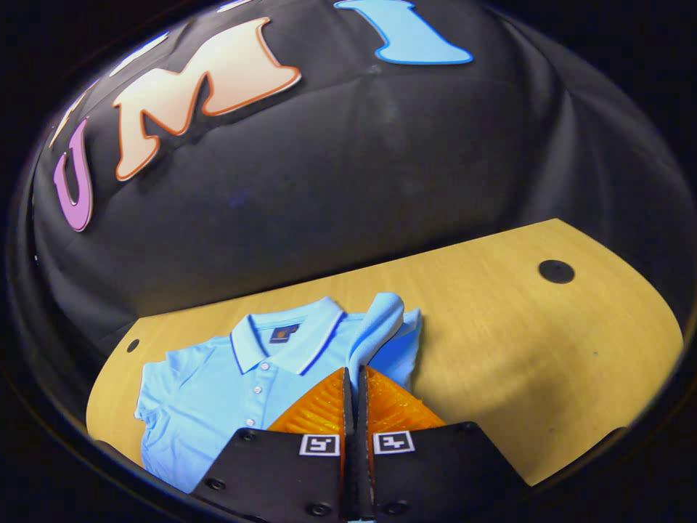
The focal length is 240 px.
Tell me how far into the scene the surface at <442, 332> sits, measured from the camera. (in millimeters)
216 mm
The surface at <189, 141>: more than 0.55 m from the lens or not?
No
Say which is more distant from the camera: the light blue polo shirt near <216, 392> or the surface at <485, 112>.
The surface at <485, 112>
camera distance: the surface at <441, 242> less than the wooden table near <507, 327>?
No
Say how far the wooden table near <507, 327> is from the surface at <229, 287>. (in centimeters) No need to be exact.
43 cm
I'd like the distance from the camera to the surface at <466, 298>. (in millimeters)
245 mm
